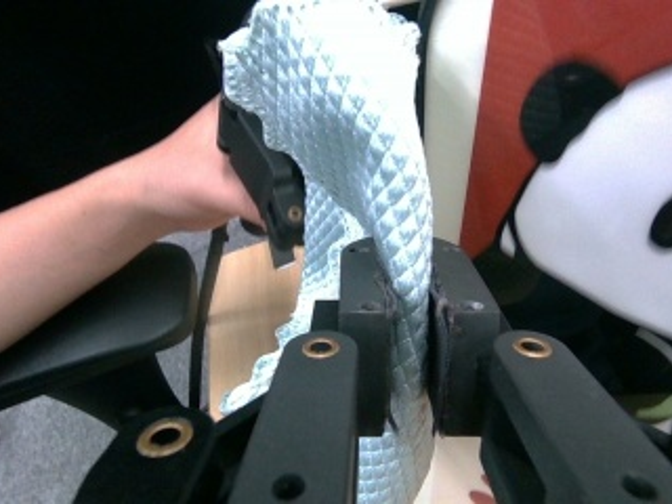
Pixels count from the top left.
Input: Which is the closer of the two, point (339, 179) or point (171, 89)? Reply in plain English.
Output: Point (339, 179) is the nearer one.
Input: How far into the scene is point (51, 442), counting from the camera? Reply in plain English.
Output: Estimated at 112.9 cm.
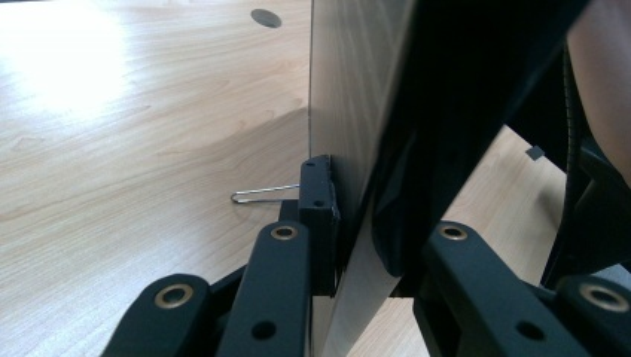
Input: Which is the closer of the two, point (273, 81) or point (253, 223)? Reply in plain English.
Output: Point (253, 223) is the nearer one.
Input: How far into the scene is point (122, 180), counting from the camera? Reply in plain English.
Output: Estimated at 26.9 cm.
